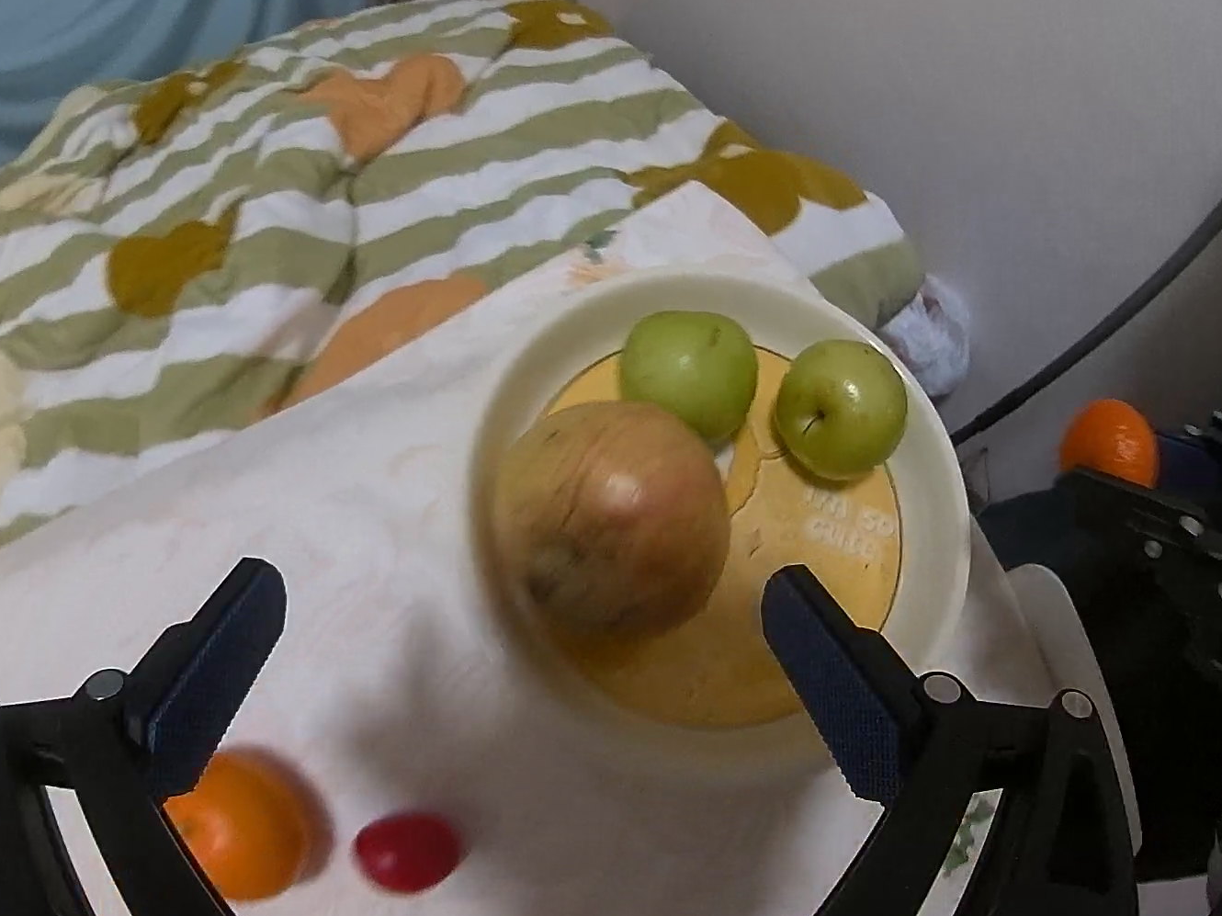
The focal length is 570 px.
Prompt: Suppose the brown pear and the small red fruit at pixel (409, 850) trade spots. Would the brown pear then be the one farther left in the image?
Response: yes

Prompt: After img = np.fliplr(img), which side of the brown pear is the small red fruit at pixel (409, 850) on, right or left?
Response: right

